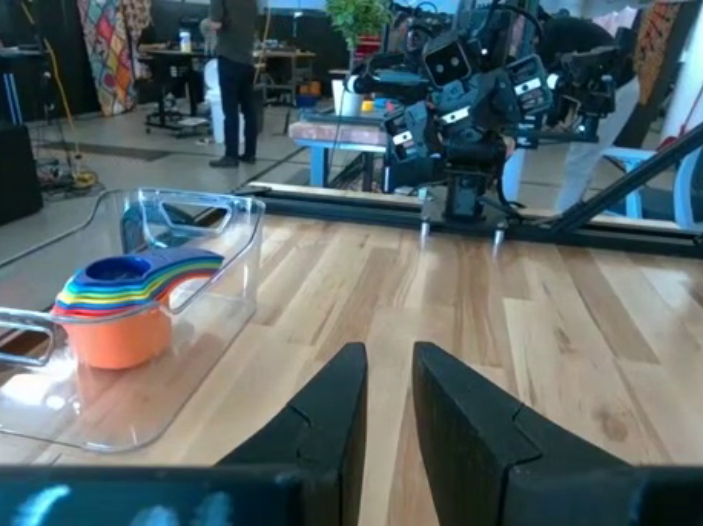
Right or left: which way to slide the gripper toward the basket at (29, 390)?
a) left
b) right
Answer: a)
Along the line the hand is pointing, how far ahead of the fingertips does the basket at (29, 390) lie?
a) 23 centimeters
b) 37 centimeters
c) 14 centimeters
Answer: a)
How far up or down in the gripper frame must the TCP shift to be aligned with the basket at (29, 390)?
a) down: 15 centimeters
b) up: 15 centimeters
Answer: a)
